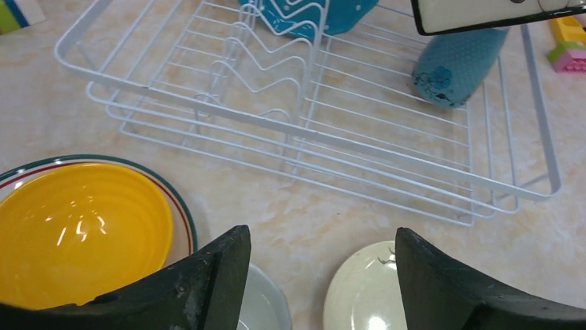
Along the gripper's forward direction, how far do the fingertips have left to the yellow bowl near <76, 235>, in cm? ~5.9 centimetres
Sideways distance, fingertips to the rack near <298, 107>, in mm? left by 26 millimetres
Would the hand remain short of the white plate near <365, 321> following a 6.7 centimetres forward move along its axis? no
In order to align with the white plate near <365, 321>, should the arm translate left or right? right
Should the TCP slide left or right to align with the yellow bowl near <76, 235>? left
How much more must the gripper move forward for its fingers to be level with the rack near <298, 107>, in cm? ~26.0 centimetres
